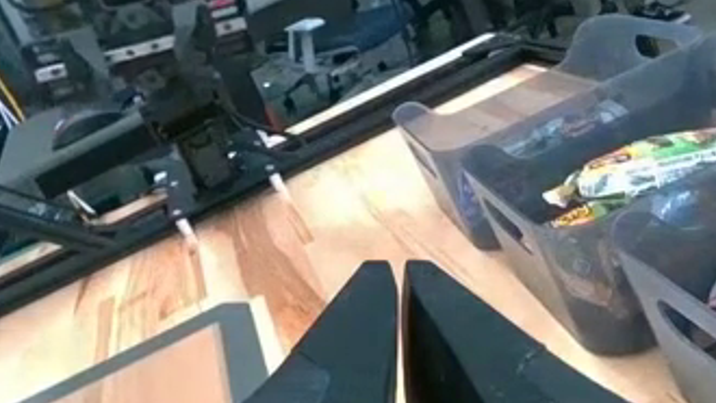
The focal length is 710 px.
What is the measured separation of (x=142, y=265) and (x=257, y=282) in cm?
19.8

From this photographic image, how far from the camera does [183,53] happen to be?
0.572 metres

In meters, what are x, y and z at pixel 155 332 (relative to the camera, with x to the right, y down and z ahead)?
(-0.164, 0.106, 0.568)

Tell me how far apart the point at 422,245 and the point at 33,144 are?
3.339ft

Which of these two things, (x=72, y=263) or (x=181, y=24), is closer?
(x=181, y=24)

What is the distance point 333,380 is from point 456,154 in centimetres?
38.7

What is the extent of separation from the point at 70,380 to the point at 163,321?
0.083 meters

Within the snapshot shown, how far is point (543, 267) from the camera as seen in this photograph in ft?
1.191

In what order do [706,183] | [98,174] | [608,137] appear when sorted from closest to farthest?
[706,183] → [608,137] → [98,174]

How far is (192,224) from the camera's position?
76.4cm

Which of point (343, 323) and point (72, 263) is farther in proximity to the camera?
point (72, 263)

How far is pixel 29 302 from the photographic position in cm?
75.4

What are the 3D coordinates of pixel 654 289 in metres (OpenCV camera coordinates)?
(0.116, 0.034, 0.281)

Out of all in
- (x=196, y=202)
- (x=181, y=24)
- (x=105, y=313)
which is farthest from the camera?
(x=196, y=202)

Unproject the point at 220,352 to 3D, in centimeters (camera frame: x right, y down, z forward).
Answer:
(-9.8, 10.6, 50.0)

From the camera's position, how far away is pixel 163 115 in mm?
705

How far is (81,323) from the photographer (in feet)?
2.109

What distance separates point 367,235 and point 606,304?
260 millimetres

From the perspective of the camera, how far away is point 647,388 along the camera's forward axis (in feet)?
1.067

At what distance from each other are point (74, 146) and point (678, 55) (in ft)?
3.149

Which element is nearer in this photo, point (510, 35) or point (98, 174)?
point (510, 35)

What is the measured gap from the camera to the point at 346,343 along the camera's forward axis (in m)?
0.076

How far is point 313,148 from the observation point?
0.794 metres
